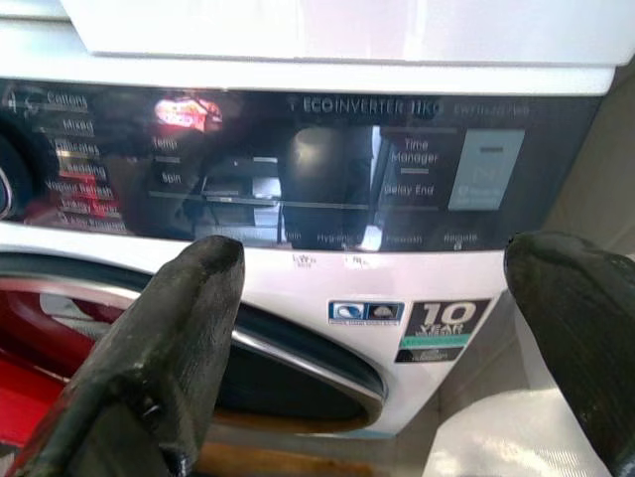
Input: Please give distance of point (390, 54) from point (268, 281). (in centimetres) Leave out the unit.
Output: 13.8
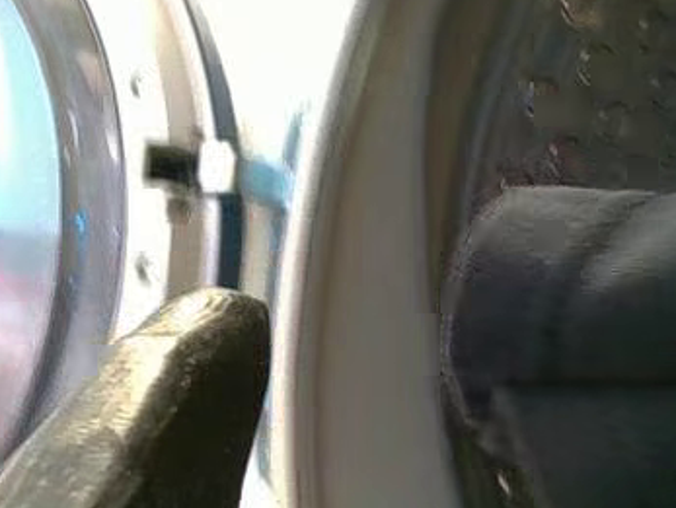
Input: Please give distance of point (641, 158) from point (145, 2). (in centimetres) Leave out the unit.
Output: 29.6
